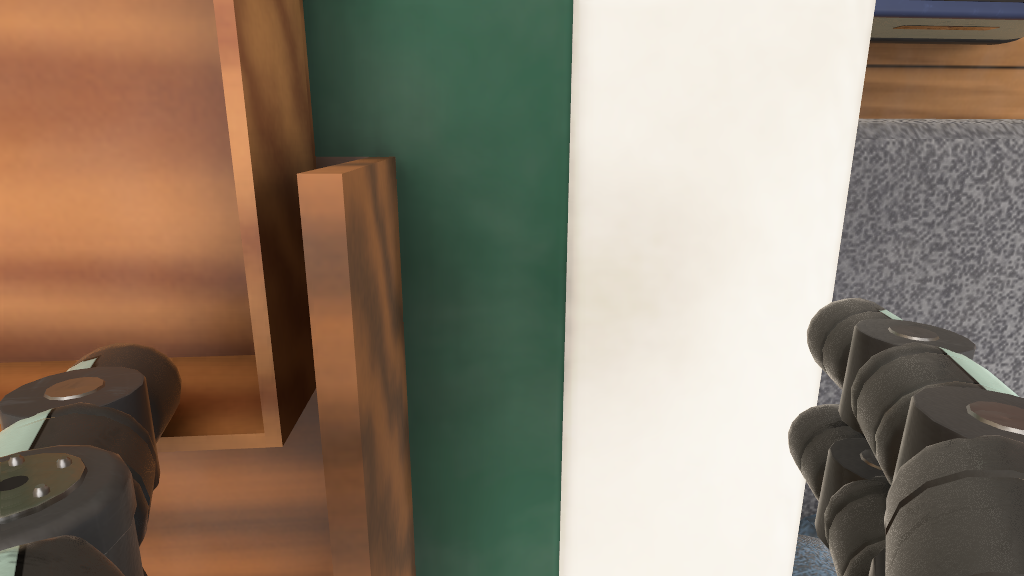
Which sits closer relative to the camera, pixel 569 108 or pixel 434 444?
pixel 569 108

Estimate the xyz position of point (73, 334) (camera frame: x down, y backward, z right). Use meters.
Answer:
(0.015, -0.192, -0.145)

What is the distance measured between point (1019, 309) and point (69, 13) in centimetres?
62.3

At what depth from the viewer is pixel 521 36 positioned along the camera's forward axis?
18.9cm

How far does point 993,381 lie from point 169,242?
0.702ft

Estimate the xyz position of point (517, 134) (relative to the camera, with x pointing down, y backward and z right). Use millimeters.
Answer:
(-52, -197, 2)

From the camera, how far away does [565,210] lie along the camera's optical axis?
0.21 m

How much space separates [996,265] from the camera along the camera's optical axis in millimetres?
456

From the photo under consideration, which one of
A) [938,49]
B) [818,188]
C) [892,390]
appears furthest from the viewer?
[938,49]

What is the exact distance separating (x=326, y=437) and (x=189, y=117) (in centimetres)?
11.9

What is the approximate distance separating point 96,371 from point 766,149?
215 mm

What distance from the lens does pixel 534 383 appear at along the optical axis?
0.22m

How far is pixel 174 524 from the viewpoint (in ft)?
0.73

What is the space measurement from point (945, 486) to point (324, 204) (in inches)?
4.04

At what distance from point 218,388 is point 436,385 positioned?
2.92 inches

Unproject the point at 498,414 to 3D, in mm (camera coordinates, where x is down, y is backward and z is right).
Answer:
(48, -222, -5)

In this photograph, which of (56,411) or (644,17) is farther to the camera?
(644,17)

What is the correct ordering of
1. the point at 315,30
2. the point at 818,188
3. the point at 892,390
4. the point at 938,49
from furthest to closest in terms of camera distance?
the point at 938,49, the point at 818,188, the point at 315,30, the point at 892,390

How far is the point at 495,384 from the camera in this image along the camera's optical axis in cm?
21.9

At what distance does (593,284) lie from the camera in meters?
0.22

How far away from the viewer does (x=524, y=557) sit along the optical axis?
240 mm

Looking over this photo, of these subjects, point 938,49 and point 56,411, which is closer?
point 56,411

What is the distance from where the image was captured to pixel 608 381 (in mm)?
232
